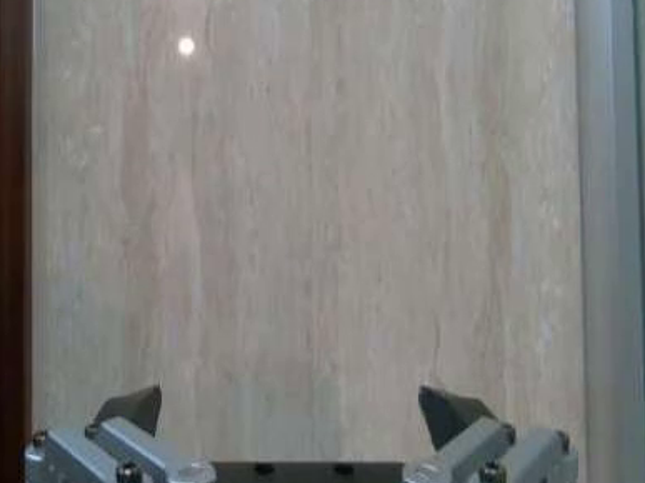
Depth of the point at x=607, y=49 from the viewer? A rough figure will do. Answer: around 53 centimeters
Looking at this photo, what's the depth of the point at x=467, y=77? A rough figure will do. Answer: around 51 centimeters
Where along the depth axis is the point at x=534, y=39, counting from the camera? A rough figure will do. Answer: around 52 centimeters
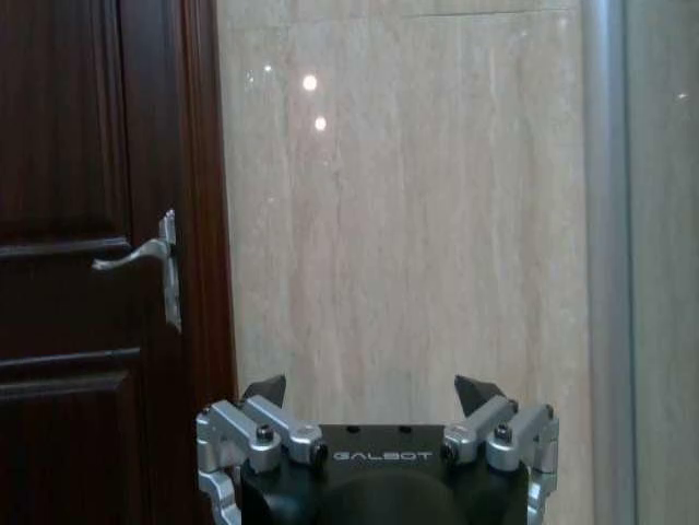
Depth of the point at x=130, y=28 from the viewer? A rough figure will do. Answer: around 57 centimeters
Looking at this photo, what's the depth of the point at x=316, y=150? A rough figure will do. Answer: around 48 centimeters
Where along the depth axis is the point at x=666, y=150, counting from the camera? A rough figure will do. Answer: around 43 centimeters
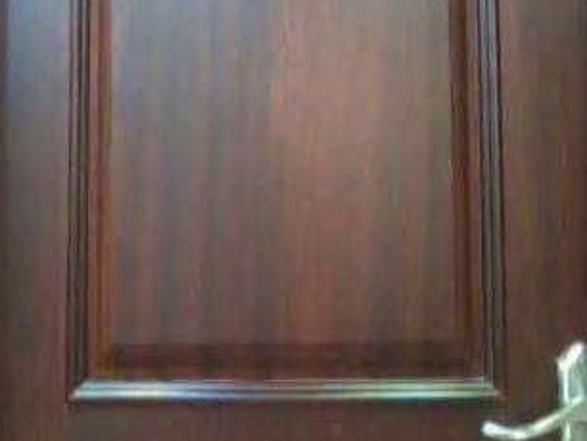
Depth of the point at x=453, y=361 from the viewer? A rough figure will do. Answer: around 64 centimeters
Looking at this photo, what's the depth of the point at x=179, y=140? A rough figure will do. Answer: around 67 centimeters
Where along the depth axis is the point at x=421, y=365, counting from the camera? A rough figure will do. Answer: around 64 centimeters
